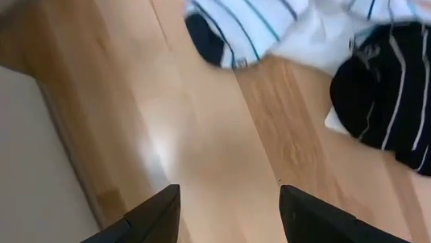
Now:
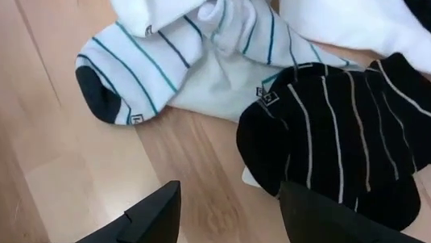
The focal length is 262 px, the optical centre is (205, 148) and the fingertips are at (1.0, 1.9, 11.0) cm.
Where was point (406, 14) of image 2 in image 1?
out of view
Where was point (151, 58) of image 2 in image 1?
[253, 7]
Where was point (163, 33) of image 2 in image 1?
out of view
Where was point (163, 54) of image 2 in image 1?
[269, 3]
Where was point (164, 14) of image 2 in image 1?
out of view
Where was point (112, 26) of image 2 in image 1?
out of view
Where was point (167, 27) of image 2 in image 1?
out of view
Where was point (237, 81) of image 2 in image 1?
[332, 33]
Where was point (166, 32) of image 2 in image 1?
out of view
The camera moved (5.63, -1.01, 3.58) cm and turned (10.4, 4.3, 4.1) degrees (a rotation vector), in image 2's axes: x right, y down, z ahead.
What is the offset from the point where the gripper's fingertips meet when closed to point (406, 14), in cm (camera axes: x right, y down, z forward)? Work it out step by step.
Same point in image 1: out of view, so can't triangulate
Estimated depth ≈ 19.5 cm
Right of the camera ≈ 15.2 cm
Down from the camera ≈ -10.1 cm
Offset = (right, down, depth) − fingertips = (15.2, -10.1, 19.5) − (1.0, 1.9, 11.0) = (14.2, -12.0, 8.5) cm
If I closed now, would that point be between the fingertips? no
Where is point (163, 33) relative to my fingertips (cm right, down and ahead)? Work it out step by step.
Same point in image 1: out of view, so can't triangulate
Estimated depth ≈ 18.2 cm
Right of the camera = (x − centre x) × depth / focal length = (163 − 205) × 18.2 / 262 = -2.9 cm
Down from the camera = (y − centre y) × depth / focal length = (33 − 148) × 18.2 / 262 = -8.0 cm
Offset = (right, down, depth) − fingertips = (-2.9, -8.0, 18.2) − (1.0, 1.9, 11.0) = (-3.9, -9.9, 7.2) cm
If I closed now, would that point be between the fingertips? no
